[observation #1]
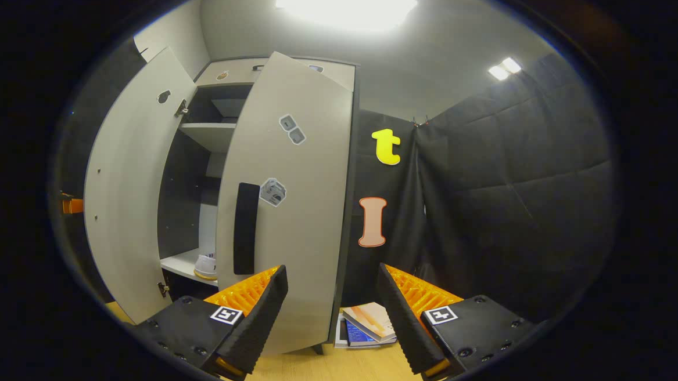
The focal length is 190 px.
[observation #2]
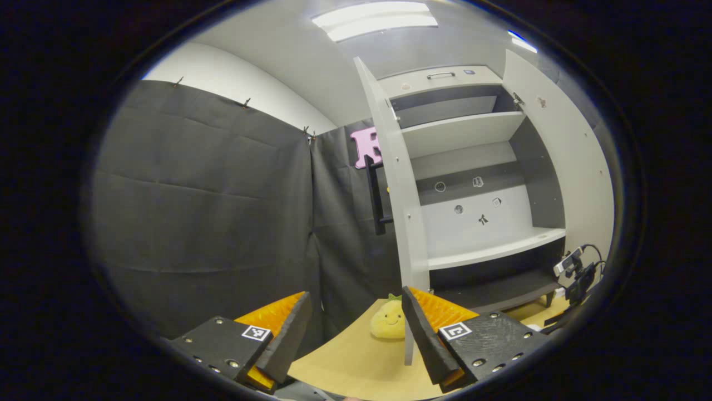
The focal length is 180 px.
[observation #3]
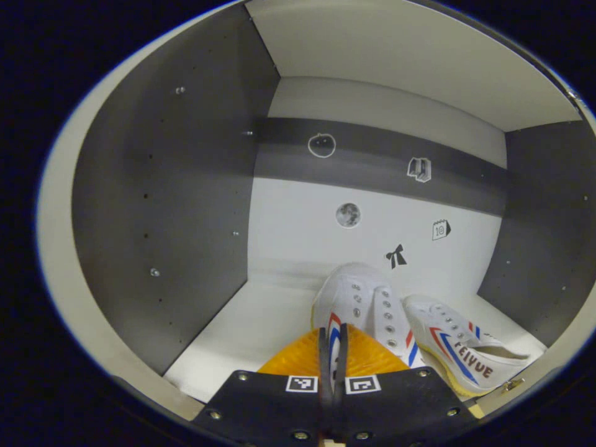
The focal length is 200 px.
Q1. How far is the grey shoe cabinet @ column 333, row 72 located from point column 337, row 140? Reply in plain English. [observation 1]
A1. The distance separating the grey shoe cabinet @ column 333, row 72 and point column 337, row 140 is roughly 0.289 meters.

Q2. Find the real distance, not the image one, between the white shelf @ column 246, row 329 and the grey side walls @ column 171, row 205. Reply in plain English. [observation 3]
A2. The vector from the white shelf @ column 246, row 329 to the grey side walls @ column 171, row 205 has a length of 0.196 meters.

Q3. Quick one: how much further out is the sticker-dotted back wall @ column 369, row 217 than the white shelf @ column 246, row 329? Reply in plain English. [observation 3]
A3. Measured from the camera, the sticker-dotted back wall @ column 369, row 217 sits behind the white shelf @ column 246, row 329 by 0.068 meters.

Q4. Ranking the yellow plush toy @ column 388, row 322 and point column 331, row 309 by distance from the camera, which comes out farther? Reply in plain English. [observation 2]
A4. Between point column 331, row 309 and the yellow plush toy @ column 388, row 322, the one that lies farther from the camera is point column 331, row 309.

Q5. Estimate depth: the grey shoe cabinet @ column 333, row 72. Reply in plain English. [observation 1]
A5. The distance between the lens and the grey shoe cabinet @ column 333, row 72 is 0.460 meters.

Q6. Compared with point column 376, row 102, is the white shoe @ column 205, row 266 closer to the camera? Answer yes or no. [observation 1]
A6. yes

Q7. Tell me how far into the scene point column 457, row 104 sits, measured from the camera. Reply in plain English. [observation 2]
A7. The depth of point column 457, row 104 is 0.562 meters.

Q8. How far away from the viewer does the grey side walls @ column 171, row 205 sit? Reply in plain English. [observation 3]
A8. The grey side walls @ column 171, row 205 is at a depth of 0.143 meters.

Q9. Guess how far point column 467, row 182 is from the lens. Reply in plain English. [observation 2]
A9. Measured from the camera, point column 467, row 182 is 0.637 meters away.

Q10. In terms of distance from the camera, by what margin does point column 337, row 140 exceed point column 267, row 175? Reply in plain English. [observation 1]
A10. Taking point column 267, row 175 as the reference, point column 337, row 140 is farther away by 0.099 meters.

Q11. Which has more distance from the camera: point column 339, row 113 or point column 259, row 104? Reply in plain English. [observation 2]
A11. Of the two, point column 259, row 104 and point column 339, row 113, the farther is point column 339, row 113.

